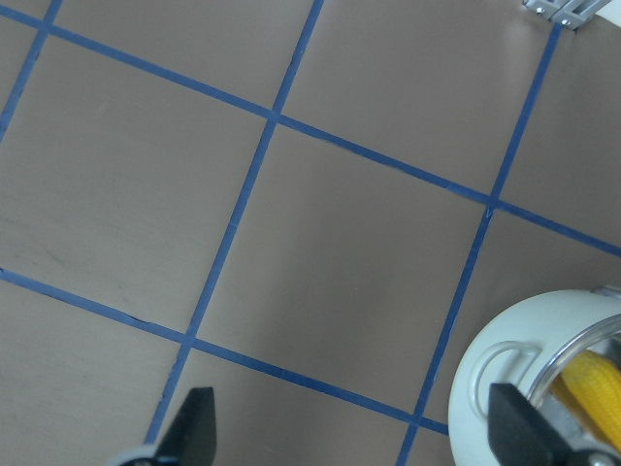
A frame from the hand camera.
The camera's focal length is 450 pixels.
How far must the end effector move forward until its tips are level with the corn at <592, 378>?
Approximately 213 mm
Based on this wrist cam shot, is the corn at <592, 378> left of where the TCP is now? Answer yes or no.
No
